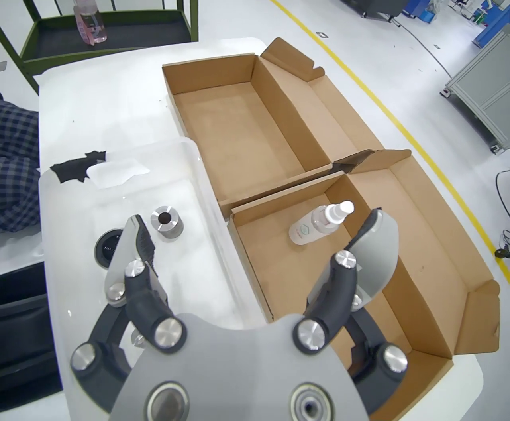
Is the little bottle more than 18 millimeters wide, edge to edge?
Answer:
yes
